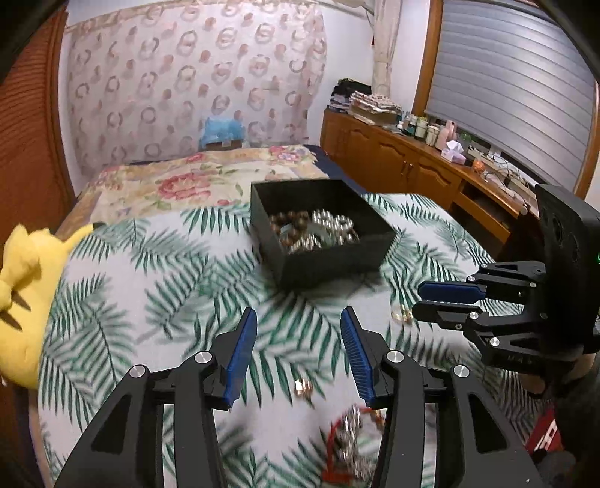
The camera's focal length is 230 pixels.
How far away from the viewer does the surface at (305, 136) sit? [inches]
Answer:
79.0 inches
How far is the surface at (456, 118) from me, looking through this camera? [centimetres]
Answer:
122.2 centimetres
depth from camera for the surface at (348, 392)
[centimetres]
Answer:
15.9 centimetres
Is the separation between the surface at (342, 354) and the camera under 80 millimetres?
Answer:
Nope
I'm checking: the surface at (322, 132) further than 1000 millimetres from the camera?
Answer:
Yep
